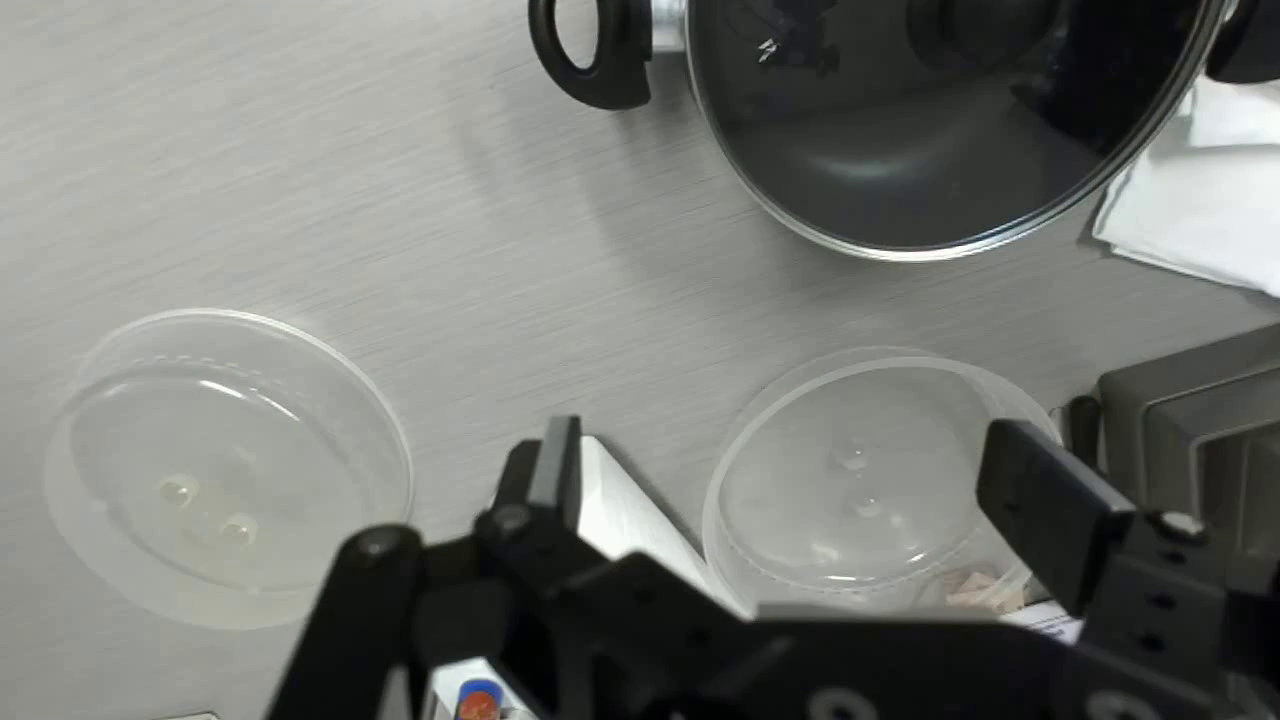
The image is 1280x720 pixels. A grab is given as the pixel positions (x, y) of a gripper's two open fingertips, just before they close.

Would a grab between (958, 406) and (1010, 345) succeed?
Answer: Yes

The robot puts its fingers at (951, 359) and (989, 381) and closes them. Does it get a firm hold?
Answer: No

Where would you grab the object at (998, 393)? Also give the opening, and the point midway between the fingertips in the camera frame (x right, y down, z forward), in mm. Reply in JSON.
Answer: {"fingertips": [[931, 374], [951, 336]], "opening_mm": 31, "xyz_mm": [212, -3, 518]}

